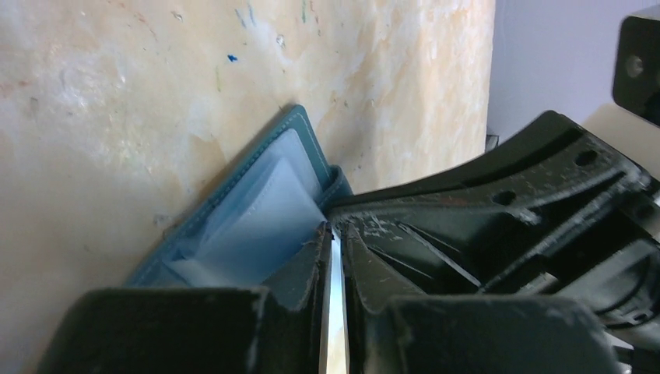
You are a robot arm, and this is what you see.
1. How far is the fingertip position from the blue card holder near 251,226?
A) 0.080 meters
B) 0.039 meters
B) 0.039 meters
